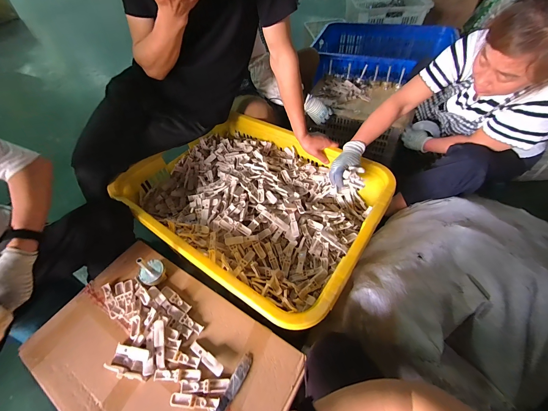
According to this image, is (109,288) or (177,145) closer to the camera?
(109,288)

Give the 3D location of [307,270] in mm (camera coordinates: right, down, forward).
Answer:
(99, 195, 763)

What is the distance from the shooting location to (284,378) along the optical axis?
557 millimetres

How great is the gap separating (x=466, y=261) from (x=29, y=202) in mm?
1289

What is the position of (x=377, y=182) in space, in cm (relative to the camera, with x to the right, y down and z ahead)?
(37.6, -8.2, 92.8)

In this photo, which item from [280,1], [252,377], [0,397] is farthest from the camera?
[0,397]

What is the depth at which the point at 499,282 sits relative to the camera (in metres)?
0.796

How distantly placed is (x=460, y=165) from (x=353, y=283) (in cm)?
67.9

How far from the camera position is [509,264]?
31.98 inches

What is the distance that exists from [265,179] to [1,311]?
2.512ft

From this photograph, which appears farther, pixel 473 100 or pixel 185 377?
pixel 473 100

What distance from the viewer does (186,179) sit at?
1.072m

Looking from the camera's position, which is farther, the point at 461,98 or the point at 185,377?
the point at 461,98

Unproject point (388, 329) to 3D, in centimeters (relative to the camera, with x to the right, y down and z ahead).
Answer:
(31.8, 34.3, 70.9)

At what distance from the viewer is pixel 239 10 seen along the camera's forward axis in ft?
2.402

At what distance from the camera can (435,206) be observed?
101.2 centimetres

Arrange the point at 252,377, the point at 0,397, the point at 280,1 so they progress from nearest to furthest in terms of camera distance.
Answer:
the point at 252,377 → the point at 280,1 → the point at 0,397

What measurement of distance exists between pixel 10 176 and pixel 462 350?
1.310 metres

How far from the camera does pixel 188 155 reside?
44.39 inches

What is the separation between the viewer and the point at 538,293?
790mm

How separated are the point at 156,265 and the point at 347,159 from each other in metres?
0.660

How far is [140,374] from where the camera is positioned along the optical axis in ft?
1.892

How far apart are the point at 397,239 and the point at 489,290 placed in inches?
11.45
